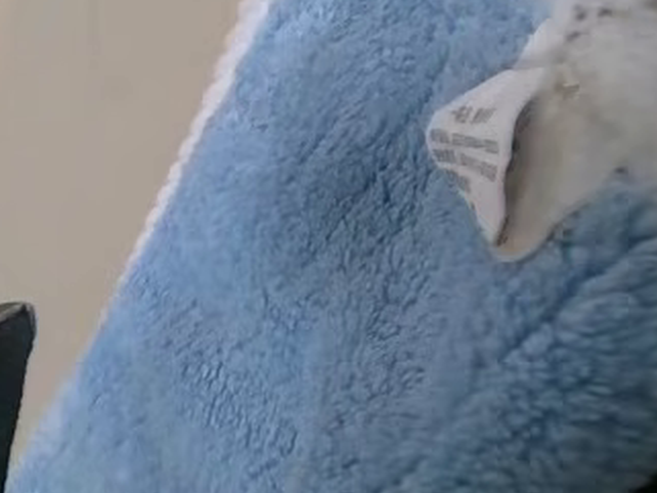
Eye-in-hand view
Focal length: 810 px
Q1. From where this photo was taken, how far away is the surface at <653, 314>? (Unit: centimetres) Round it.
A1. 7 cm

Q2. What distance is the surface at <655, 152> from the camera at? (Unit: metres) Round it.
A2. 0.07 m

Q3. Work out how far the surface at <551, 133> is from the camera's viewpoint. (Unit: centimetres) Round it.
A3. 7 cm

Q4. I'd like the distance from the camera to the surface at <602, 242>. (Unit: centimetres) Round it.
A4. 7 cm

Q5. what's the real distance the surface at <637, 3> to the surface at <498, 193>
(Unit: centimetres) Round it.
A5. 2 cm

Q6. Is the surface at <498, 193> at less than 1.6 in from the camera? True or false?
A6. false

